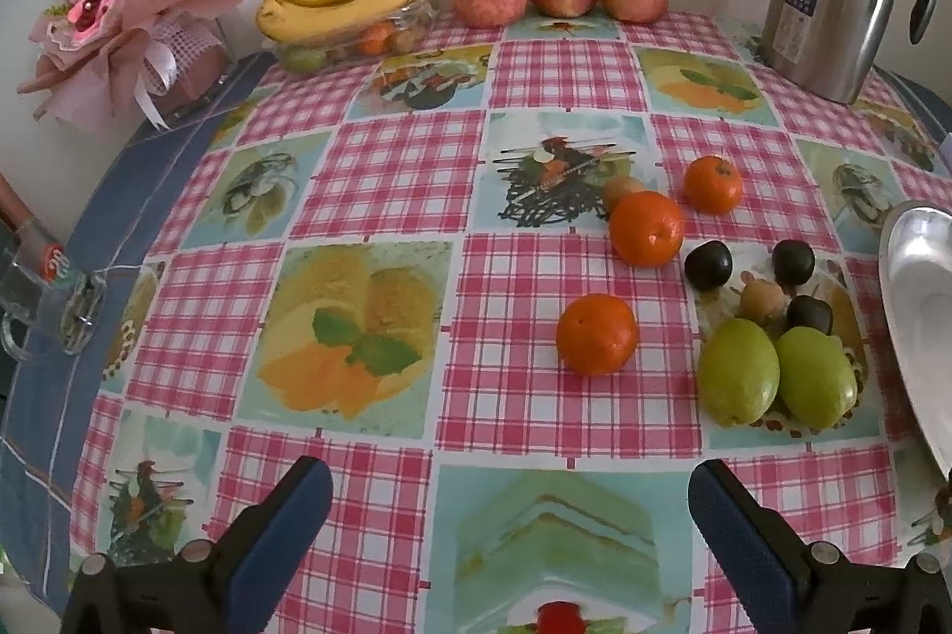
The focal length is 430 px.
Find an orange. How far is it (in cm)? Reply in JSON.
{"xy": [597, 332], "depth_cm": 17.6}
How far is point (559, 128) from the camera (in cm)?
27.8
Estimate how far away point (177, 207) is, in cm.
29.7
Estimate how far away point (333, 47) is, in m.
0.341
